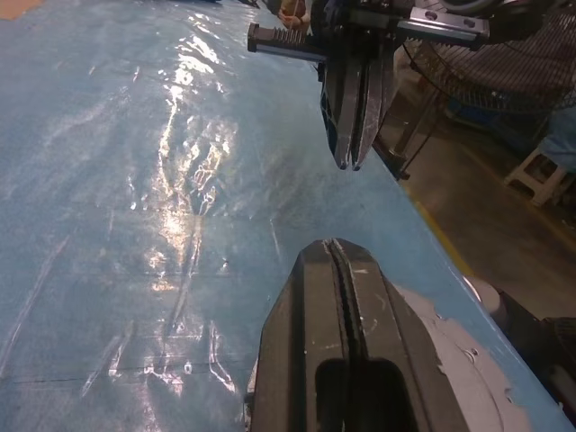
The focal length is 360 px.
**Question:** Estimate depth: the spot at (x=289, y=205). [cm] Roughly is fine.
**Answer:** Approximately 24 centimetres.

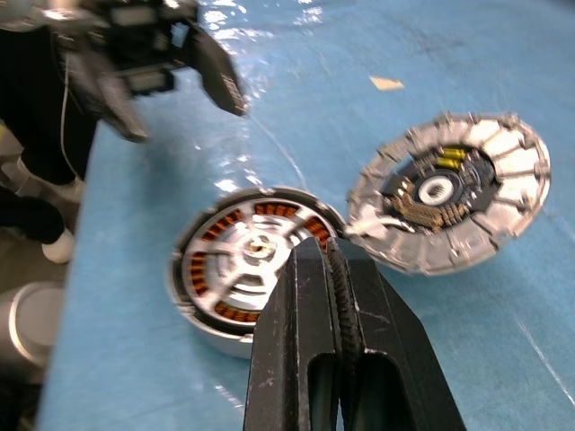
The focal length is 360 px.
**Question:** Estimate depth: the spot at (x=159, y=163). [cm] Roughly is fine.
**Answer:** Approximately 31 centimetres.

